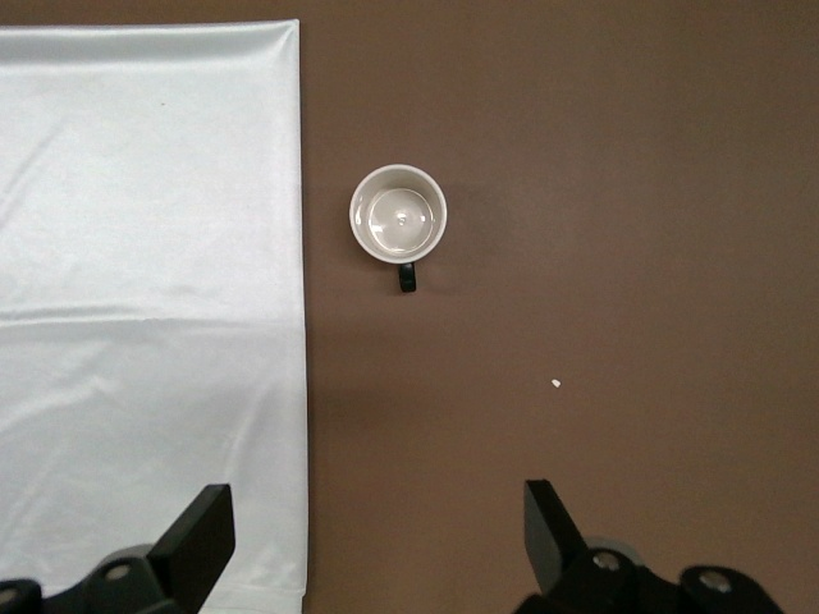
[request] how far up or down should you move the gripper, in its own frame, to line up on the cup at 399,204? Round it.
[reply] The gripper should go 13 cm up.
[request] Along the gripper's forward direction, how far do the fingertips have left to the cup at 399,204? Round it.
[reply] 42 cm or so.
